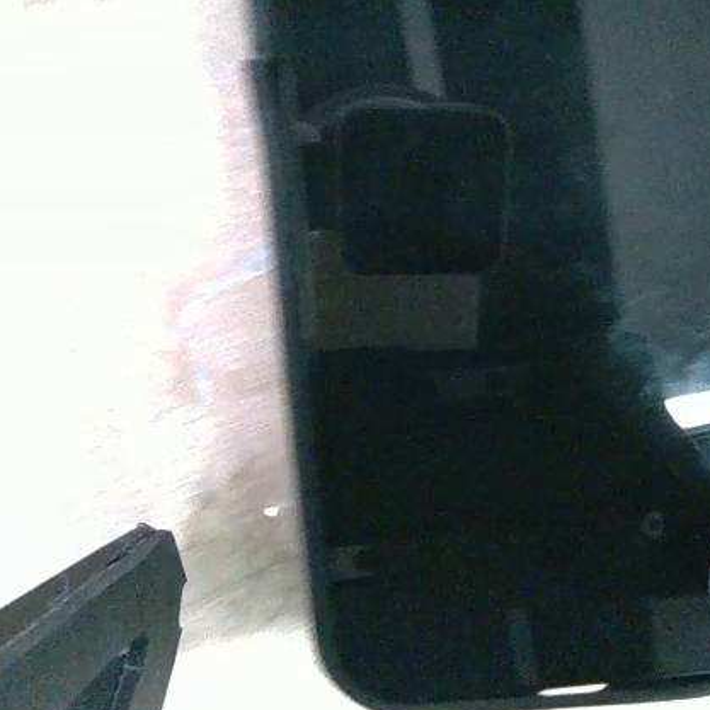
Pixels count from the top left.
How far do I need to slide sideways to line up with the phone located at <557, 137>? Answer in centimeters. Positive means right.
1.5
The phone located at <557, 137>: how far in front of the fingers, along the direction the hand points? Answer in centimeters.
2.5
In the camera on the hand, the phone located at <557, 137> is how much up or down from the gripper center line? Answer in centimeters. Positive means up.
5.5
